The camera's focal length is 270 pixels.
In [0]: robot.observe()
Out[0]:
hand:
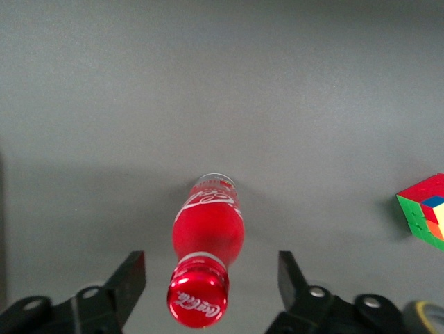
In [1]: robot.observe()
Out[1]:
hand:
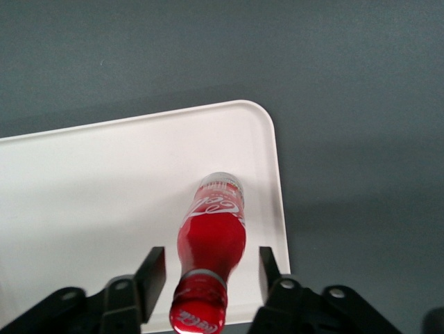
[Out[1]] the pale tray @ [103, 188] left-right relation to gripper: left
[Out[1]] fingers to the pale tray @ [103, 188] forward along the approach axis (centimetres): 15.5
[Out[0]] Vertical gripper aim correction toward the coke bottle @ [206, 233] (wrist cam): up
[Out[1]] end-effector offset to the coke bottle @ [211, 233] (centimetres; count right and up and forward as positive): [+0.1, +1.1, +1.3]
